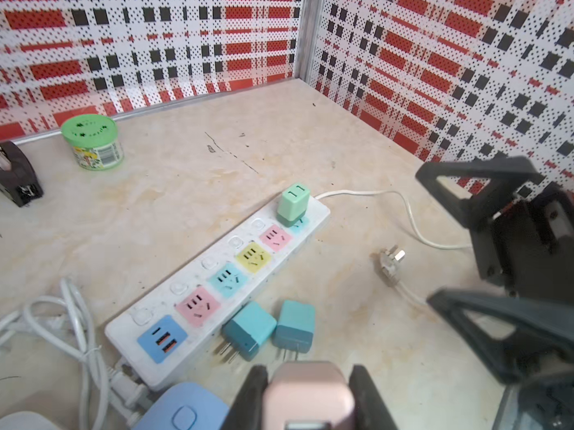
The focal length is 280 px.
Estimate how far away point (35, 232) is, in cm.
34.5
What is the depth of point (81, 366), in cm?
26.9
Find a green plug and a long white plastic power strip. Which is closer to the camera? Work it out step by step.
Green plug: pixel (295, 196), depth ~ 36.7 cm
Long white plastic power strip: pixel (177, 317), depth ~ 28.6 cm
Depths: 28.6 < 36.7
Answer: long white plastic power strip
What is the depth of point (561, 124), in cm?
50.5
